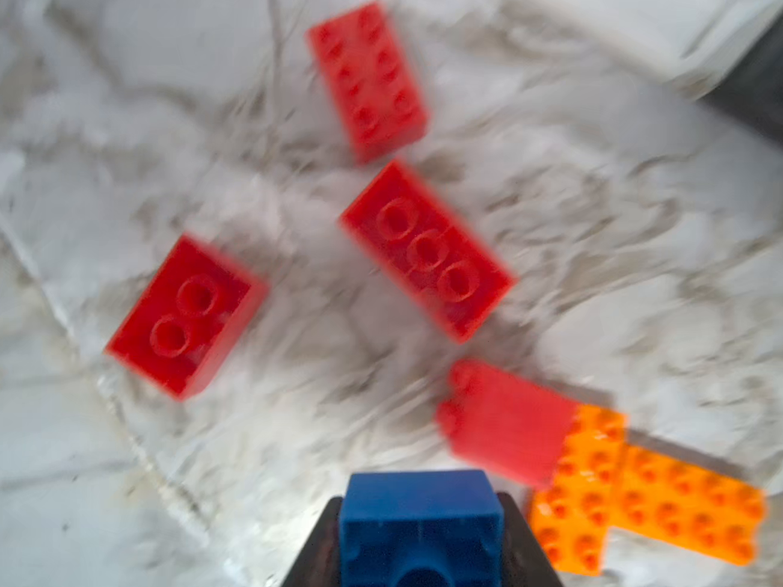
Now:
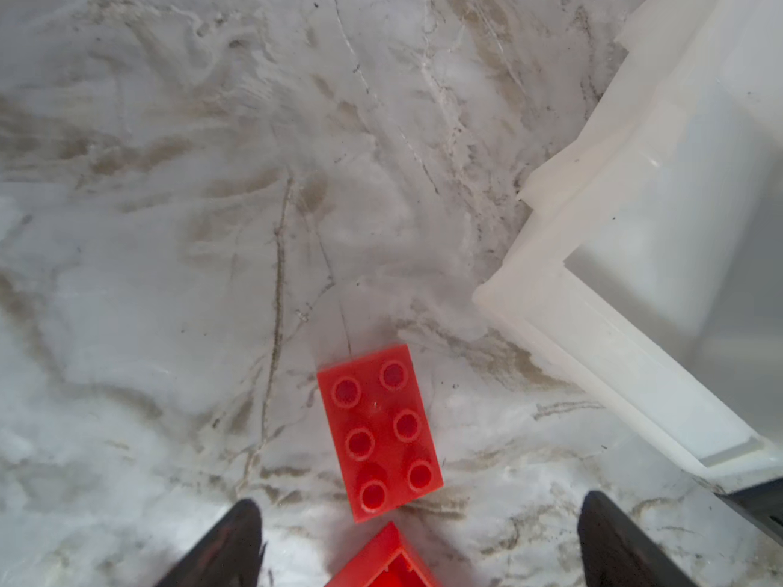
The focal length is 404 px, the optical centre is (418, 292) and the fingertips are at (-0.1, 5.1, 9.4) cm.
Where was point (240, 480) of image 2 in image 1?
[264, 156]
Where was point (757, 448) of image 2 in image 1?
[733, 3]
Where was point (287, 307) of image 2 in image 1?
[281, 12]
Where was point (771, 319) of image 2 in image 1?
out of view
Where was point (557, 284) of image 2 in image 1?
out of view
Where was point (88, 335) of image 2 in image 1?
[133, 50]
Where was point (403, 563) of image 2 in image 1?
[397, 172]
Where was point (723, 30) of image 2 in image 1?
out of view
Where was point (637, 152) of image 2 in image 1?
out of view
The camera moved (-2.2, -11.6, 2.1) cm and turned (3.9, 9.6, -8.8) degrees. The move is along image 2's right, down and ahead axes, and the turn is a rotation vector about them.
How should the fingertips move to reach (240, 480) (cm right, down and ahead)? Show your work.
Match in image 1: (264, 156)
Lens distortion: small
Corrected for the turn = (264, 156) rotated by (-3.9, -9.6, 8.8) degrees = (208, 148)
Shift in y = 148 - 480 = -332 px
Pixels from centre = 148 - 292 = -144 px
Depth = (focal length * move down - pixels from centre * move ahead) / shift = (404 * (-11.6) - (-144) * 2.1) / (-332) = (-4686.4 - (-302.4)) / (-332) = -4384 / (-332) = 13.2 cm
Right of the camera: about -5.8 cm
Down from the camera: about 5.7 cm
From the fingertips = (right, down, depth) - fingertips = (-5.8, 5.7, 13.2) - (-0.1, 5.1, 9.4) = (-5.7, 0.6, 3.8) cm
Is that point where the fingertips would close? no
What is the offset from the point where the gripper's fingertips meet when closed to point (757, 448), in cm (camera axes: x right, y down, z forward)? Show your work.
Match in image 1: (733, 3)
Lens distortion: small, but non-square pixels can throw off triangulation
Estimated depth: about 13.7 cm
Right of the camera: about 11.6 cm
Down from the camera: about 4.9 cm
From the fingertips = (right, down, depth) - fingertips = (11.6, 4.9, 13.7) - (-0.1, 5.1, 9.4) = (11.7, -0.2, 4.3) cm
Is that point where the fingertips would close? no
